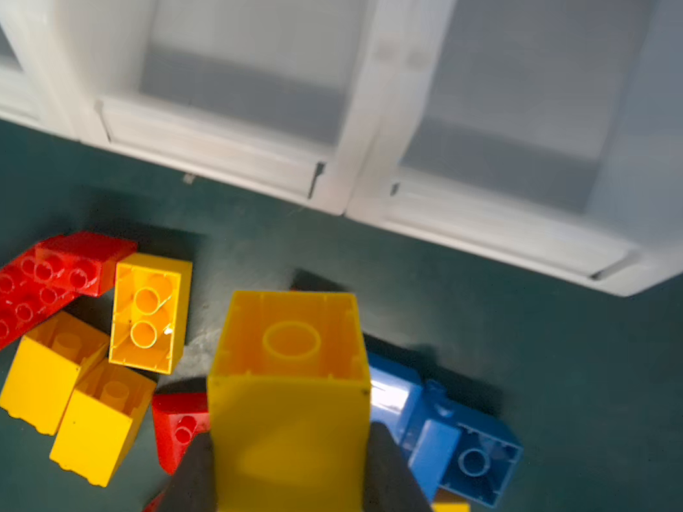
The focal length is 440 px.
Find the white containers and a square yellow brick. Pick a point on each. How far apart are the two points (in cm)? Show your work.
White containers: pixel (206, 148), depth ≈ 18.1 cm
Square yellow brick: pixel (291, 383), depth ≈ 8.2 cm
Difference in the image plane ≈ 6.3 cm
Depth difference = 18.1 − 8.2 = 9.9 cm
Total distance = √(difference in the image plane² + depth difference²) = √(6.3² + 9.9²) = 11.7 cm
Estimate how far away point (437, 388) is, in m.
0.217
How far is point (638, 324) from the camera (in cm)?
21.2
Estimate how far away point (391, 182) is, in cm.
16.8
